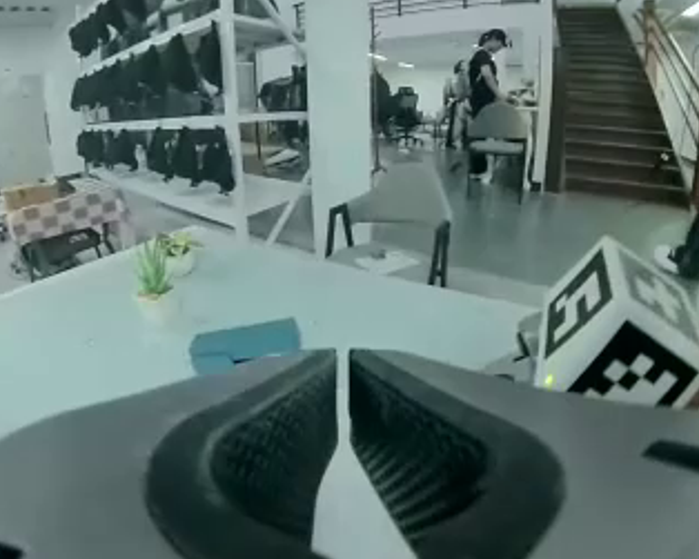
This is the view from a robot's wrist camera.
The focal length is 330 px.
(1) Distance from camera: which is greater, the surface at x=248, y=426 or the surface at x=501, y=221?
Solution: The surface at x=501, y=221.
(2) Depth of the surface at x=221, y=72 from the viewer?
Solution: 3.6 feet.
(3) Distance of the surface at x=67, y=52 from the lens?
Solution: 10.0 feet.
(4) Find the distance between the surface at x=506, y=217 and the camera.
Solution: 7.9 feet.
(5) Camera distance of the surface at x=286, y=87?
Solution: 4.9 feet.
